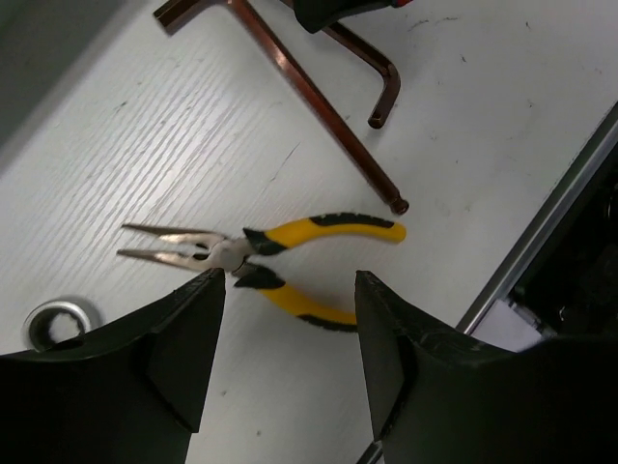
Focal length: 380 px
**Compute the depth of the hex key at (258, 28) in camera coordinates. I need it in millimeters. Roughly is fine. Leave out the unit.**
214

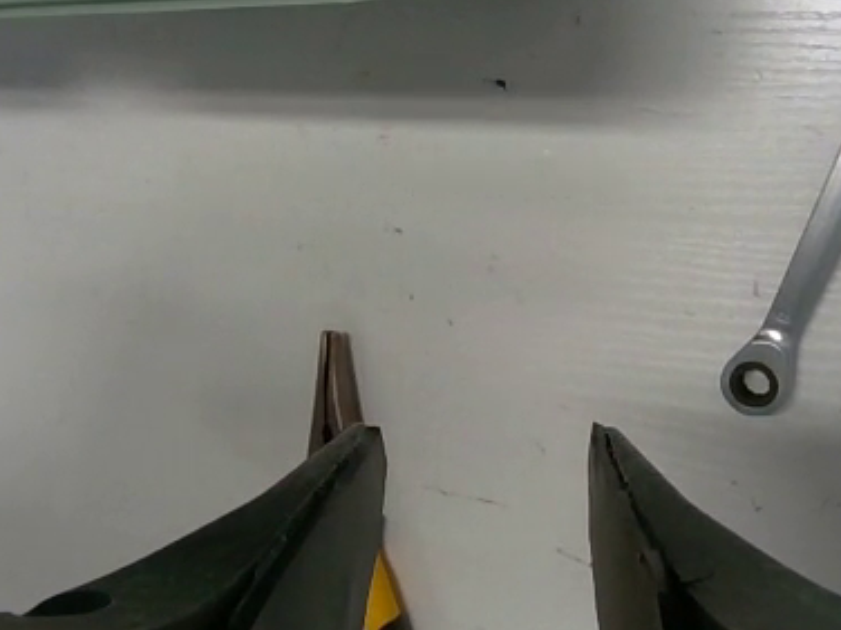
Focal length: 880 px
**Compute the depth of the small silver wrench at (757, 380) in camera coordinates. I need it in millimeters. Roughly is fine. Leave out the unit.**
250

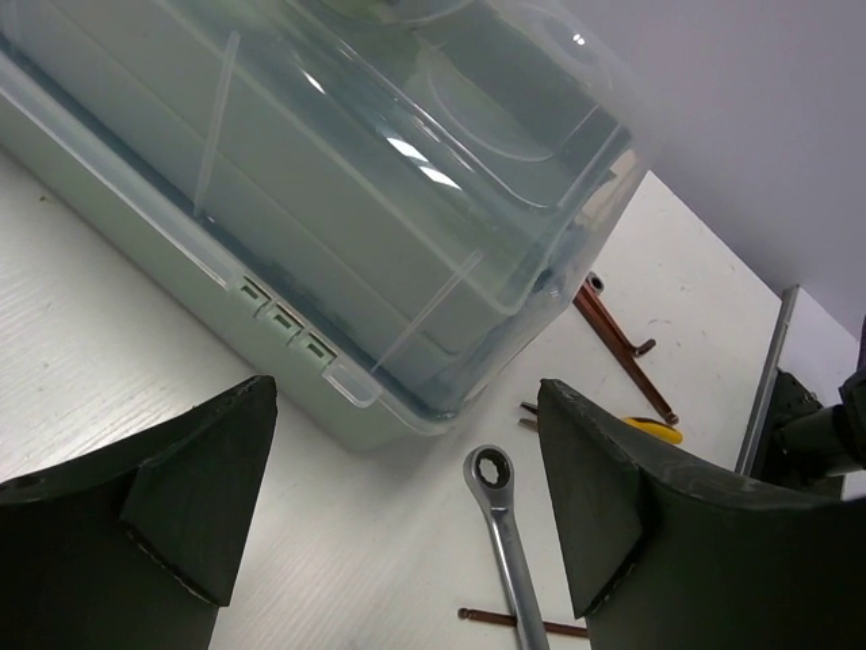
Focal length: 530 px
**Compute the depth of the small silver wrench at (494, 493) in camera coordinates. I need it in millimeters. Roughly is fine. Leave out the unit.**
365

